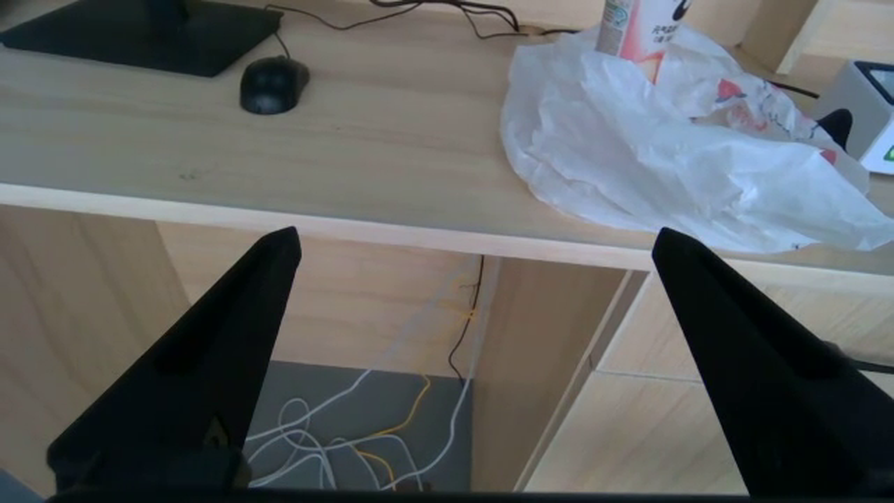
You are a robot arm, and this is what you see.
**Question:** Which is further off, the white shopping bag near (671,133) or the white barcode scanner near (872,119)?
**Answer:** the white barcode scanner

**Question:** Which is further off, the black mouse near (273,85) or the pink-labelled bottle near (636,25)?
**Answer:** the black mouse

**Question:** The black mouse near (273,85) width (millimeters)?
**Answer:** 56 millimeters

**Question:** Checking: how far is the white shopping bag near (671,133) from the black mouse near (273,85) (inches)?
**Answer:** 12.7 inches

